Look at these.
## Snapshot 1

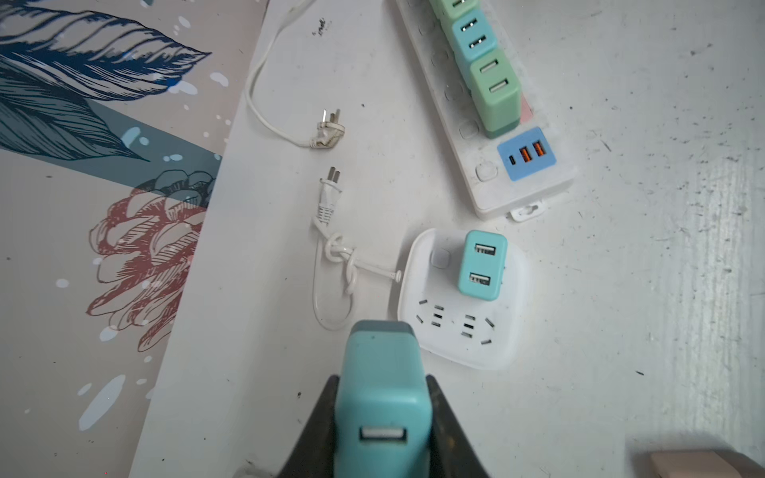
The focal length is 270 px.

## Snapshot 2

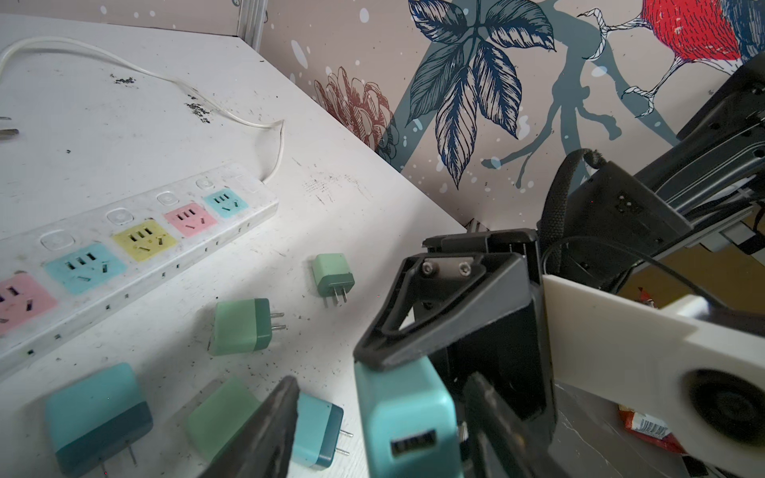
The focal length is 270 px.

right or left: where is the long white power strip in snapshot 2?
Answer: left
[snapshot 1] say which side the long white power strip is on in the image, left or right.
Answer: right
